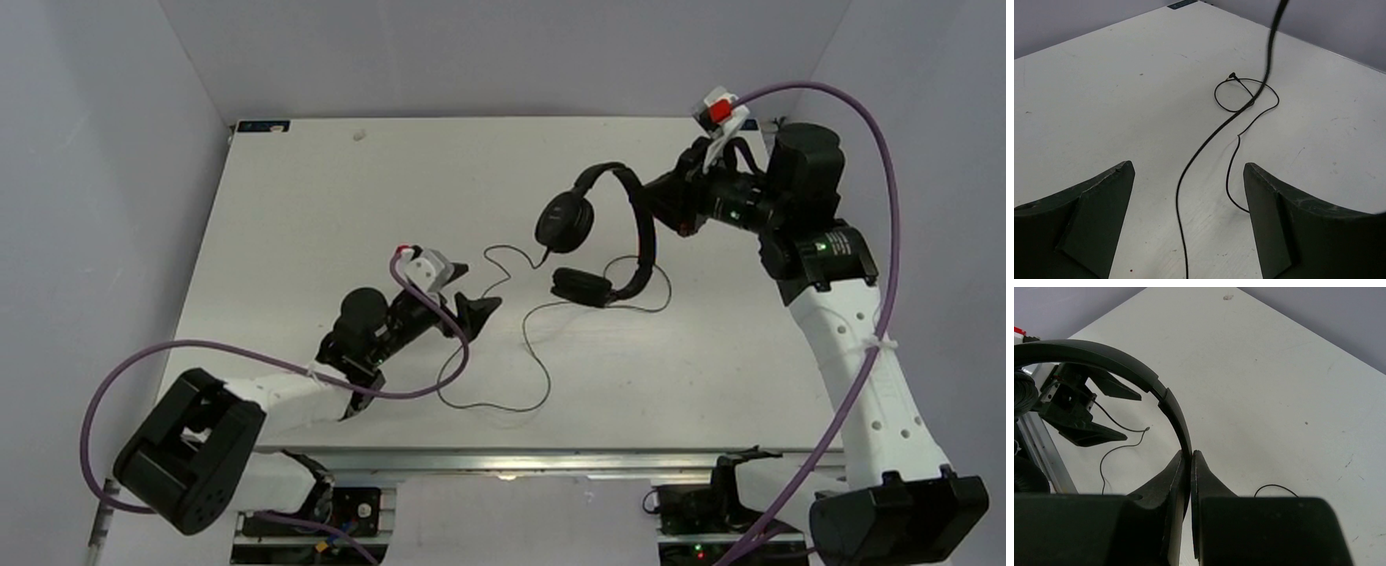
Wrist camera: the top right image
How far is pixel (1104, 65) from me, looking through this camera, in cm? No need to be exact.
47 centimeters
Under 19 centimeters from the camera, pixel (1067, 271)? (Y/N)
Y
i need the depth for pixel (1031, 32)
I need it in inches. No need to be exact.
19 inches
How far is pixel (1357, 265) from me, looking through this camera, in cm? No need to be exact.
5 centimeters
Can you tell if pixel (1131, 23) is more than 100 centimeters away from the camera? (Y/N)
N
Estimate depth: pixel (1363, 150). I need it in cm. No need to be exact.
37 centimeters
